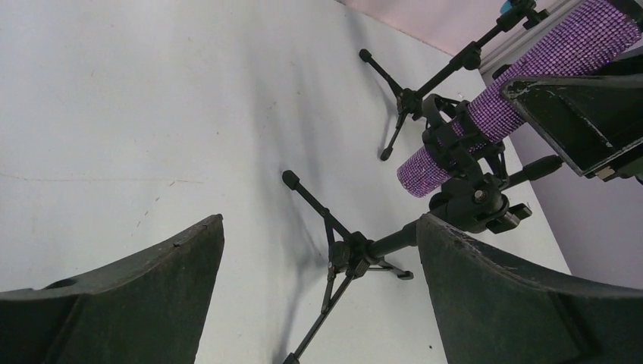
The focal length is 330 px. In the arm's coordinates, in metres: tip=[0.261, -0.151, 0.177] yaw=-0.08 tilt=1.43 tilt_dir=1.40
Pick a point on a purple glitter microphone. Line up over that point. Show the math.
Purple glitter microphone: at (599, 30)
Spot straight below the gripper: (214, 293)
Offset right in the image ≈ 0.138 m
Offset up in the image ≈ 0.121 m
Image right, in the arm's axes = (cos(yaw), sin(yaw)) = (cos(-0.08), sin(-0.08)) = (0.997, -0.080)
Image up, in the arm's axes = (-sin(yaw), cos(yaw)) = (0.080, 0.997)
Move = offset right × image right + offset up × image up = 0.138 × (0.997, -0.080) + 0.121 × (0.080, 0.997) = (0.147, 0.110) m
Goal = tip + move = (0.261, -0.151) + (0.147, 0.110) = (0.408, -0.041) m
Length of the move = √(0.147² + 0.110²) = 0.184 m
Lined up already (within 0.02 m)? 0.184 ≥ 0.02, so no
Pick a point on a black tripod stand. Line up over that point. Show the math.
Black tripod stand: at (467, 60)
Spot straight below the gripper: (214, 293)
Offset right in the image ≈ 0.239 m
Offset up in the image ≈ 0.295 m
Image right, in the arm's axes = (cos(yaw), sin(yaw)) = (cos(-0.08), sin(-0.08)) = (0.997, -0.080)
Image up, in the arm's axes = (-sin(yaw), cos(yaw)) = (0.080, 0.997)
Move = offset right × image right + offset up × image up = 0.239 × (0.997, -0.080) + 0.295 × (0.080, 0.997) = (0.262, 0.275) m
Goal = tip + move = (0.261, -0.151) + (0.262, 0.275) = (0.523, 0.124) m
Length of the move = √(0.262² + 0.275²) = 0.380 m
Lined up already (within 0.02 m)? 0.380 ≥ 0.02, so no
